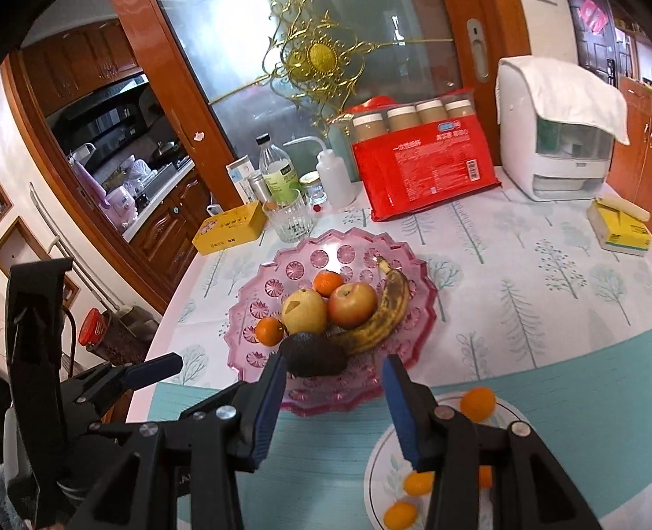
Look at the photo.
| depth of pixel (486, 325) | 303 mm |
| estimated depth of pixel (500, 228) | 407 mm |
| spatial distance pixel (267, 91) to pixel (331, 290) | 517 mm |
